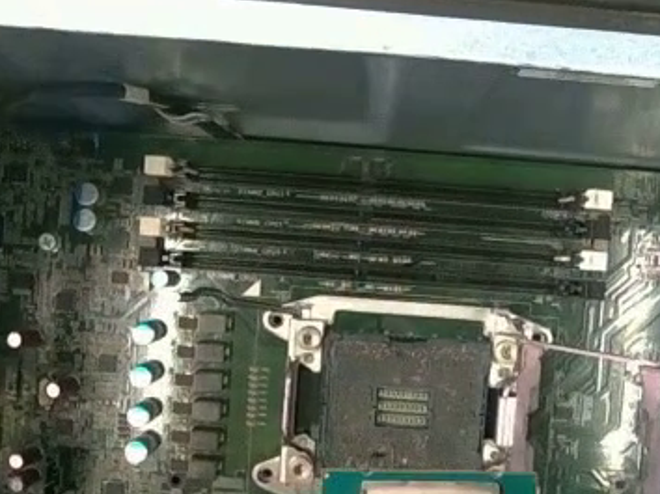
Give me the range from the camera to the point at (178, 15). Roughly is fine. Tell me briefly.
Close to 117 millimetres.
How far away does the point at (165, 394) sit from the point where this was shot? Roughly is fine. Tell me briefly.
About 266 millimetres from the camera.
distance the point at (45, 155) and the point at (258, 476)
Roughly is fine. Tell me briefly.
137 millimetres
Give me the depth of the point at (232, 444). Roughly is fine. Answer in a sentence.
It's roughly 265 millimetres from the lens.
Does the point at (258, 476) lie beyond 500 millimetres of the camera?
No.
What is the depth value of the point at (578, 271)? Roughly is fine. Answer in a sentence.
The point at (578, 271) sits about 252 millimetres away.
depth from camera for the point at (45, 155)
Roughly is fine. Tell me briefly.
272 millimetres or so.
